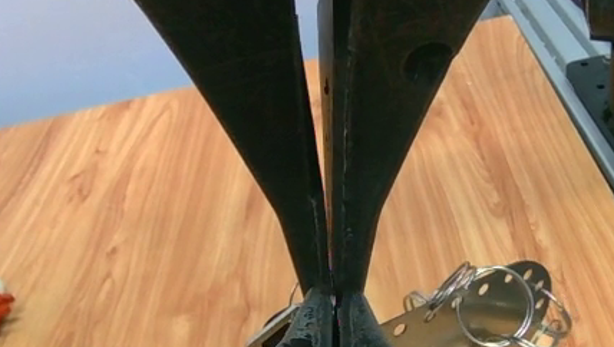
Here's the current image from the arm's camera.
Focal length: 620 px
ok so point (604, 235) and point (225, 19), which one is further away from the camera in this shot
point (604, 235)
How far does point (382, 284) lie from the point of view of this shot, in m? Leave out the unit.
0.389
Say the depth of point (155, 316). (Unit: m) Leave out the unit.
0.421
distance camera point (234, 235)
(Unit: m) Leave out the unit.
0.469
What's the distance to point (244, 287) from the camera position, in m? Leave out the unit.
0.421
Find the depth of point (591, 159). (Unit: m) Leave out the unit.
0.432
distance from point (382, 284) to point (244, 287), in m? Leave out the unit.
0.096
